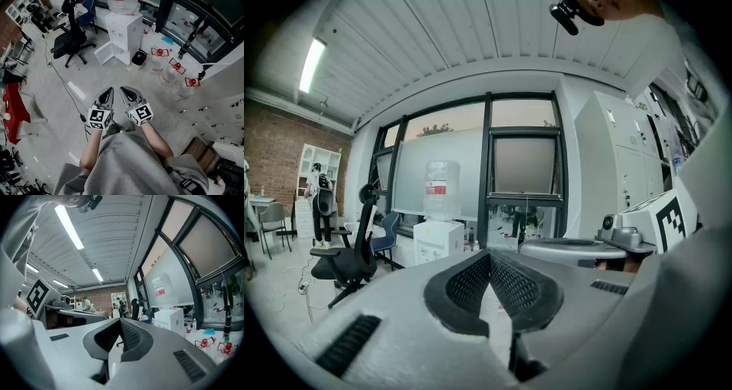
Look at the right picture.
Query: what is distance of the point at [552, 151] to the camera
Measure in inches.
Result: 50.6
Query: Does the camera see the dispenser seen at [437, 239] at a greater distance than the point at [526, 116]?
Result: no
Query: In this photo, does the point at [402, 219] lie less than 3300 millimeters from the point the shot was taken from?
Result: yes
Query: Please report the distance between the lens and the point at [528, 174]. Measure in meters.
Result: 1.353
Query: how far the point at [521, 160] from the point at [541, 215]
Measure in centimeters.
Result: 78.5
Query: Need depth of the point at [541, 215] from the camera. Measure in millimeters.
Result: 1457
